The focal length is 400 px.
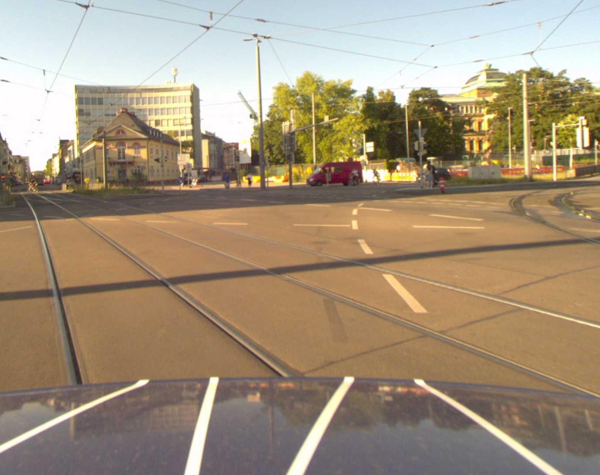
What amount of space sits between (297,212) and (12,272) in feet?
34.7

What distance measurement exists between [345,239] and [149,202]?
53.1ft

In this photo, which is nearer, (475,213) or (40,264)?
(40,264)

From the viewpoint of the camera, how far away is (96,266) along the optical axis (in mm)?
7048

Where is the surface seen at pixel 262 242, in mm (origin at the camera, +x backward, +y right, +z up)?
(-9721, -998, -116)

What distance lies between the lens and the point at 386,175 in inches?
2018

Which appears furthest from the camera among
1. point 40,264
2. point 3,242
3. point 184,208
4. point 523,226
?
point 184,208

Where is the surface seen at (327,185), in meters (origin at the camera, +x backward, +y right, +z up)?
(-38.85, 2.22, 5.00)

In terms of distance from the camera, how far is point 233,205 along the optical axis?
65.6 ft

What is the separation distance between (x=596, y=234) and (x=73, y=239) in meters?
12.6

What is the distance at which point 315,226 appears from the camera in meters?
12.0

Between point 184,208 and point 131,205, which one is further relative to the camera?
point 131,205

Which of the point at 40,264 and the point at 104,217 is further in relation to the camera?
the point at 104,217

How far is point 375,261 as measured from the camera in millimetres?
7801

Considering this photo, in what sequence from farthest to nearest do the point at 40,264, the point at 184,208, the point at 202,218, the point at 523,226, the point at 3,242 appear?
1. the point at 184,208
2. the point at 202,218
3. the point at 523,226
4. the point at 3,242
5. the point at 40,264

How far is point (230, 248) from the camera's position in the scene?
8.54 m

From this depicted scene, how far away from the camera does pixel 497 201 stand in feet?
63.6

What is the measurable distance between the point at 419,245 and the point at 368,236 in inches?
56.4

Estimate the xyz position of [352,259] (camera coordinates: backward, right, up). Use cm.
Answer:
(-791, 86, -38)

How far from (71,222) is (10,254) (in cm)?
630

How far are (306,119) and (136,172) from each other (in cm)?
3323

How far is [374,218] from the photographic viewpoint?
535 inches

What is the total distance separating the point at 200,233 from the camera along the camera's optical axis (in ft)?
35.2
